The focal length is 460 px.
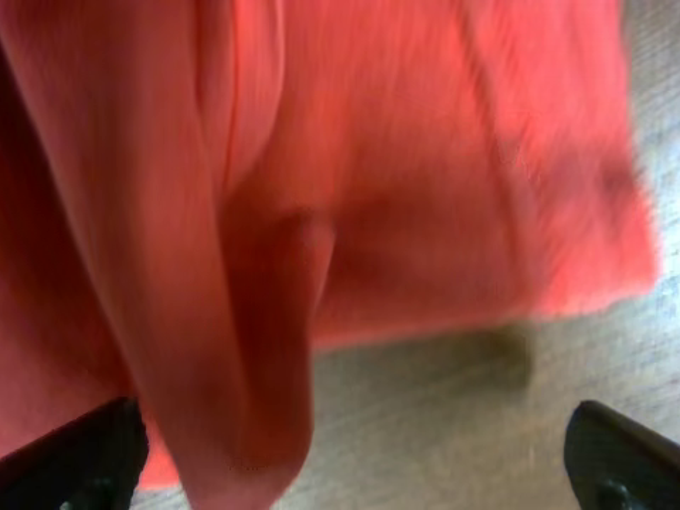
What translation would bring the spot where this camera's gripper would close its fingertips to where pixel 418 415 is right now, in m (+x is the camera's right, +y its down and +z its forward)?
(0.017, 0.006, 0.020)

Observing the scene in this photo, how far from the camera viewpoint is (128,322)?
0.104m

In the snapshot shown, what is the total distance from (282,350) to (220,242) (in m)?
0.029

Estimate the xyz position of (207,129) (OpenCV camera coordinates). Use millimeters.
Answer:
(-26, -25, 93)

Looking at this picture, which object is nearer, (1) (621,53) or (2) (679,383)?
(1) (621,53)

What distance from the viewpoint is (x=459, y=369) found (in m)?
0.108

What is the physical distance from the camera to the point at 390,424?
117mm

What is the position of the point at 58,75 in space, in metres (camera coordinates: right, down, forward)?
(-0.054, -0.035, 0.090)

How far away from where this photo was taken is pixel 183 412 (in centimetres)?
11.0

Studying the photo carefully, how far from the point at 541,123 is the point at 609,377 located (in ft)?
0.199

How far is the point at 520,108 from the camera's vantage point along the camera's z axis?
8.6cm

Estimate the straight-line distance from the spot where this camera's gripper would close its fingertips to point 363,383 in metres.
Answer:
0.019

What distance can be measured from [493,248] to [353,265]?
0.099 feet

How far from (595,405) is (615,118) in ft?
0.180

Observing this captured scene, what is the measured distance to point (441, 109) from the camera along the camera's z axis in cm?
8.8

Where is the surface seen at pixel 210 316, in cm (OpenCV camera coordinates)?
(-2.9, 1.4, 10.4)

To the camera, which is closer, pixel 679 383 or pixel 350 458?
pixel 679 383

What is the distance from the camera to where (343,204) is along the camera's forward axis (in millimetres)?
97

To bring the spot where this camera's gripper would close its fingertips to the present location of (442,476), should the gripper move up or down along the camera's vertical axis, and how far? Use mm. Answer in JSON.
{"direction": "down", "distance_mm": 24}

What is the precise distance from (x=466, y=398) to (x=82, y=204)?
97 mm

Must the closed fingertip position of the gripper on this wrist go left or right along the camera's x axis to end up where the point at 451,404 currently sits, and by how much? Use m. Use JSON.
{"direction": "right", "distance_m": 0.024}

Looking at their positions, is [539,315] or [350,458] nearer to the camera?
[539,315]

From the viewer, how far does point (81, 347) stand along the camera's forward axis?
11.4 centimetres

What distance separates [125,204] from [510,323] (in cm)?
8.7

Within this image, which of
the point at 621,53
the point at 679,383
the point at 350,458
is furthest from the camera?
the point at 350,458

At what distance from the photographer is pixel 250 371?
109mm

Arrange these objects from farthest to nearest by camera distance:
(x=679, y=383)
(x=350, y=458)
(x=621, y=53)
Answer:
(x=350, y=458)
(x=679, y=383)
(x=621, y=53)
